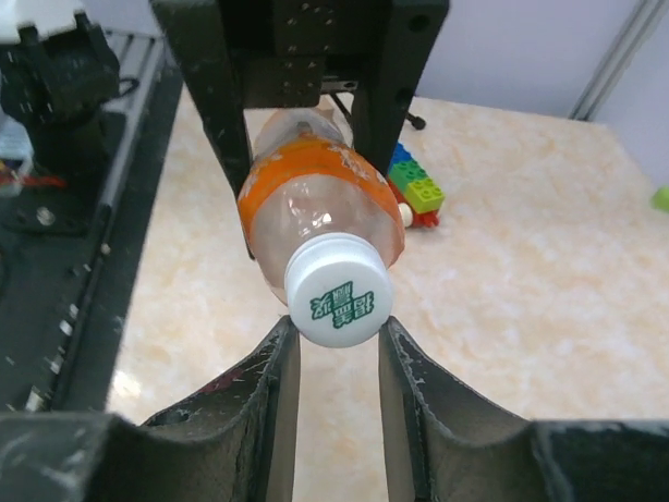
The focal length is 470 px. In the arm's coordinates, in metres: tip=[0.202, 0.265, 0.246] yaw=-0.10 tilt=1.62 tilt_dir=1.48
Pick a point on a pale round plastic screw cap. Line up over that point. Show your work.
Pale round plastic screw cap: at (336, 277)
Spot straight below the gripper: (341, 329)
Error right in the image ≈ -0.008 m
Error up in the image ≈ -0.002 m
Image right, in the arm's axes = (cos(yaw), sin(yaw)) = (cos(-0.10), sin(-0.10)) = (0.995, -0.100)
Image up, in the arm's axes = (-sin(yaw), cos(yaw)) = (0.100, 0.995)
Move = error right * image right + error up * image up = -0.008 * (0.995, -0.100) + (-0.002) * (0.100, 0.995) = (-0.008, -0.001) m
New position = tip + move = (0.202, 0.265) + (-0.008, -0.001) = (0.194, 0.264) m
Distance to move = sqrt((-0.008)^2 + (-0.001)^2) = 0.008 m
Lined up before the move (within 0.02 m)? 0.008 < 0.02, so yes
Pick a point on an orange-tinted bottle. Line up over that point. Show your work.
Orange-tinted bottle: at (320, 217)
Spot straight below the gripper: (341, 329)
Error right in the image ≈ -0.013 m
Error up in the image ≈ 0.025 m
Image right, in the arm's axes = (cos(yaw), sin(yaw)) = (cos(-0.10), sin(-0.10)) = (0.995, -0.100)
Image up, in the arm's axes = (-sin(yaw), cos(yaw)) = (0.100, 0.995)
Move = error right * image right + error up * image up = -0.013 * (0.995, -0.100) + 0.025 * (0.100, 0.995) = (-0.010, 0.026) m
New position = tip + move = (0.202, 0.265) + (-0.010, 0.026) = (0.192, 0.291) m
Distance to move = sqrt((-0.010)^2 + 0.026^2) = 0.028 m
Lined up before the move (within 0.02 m)? 0.028 >= 0.02, so no
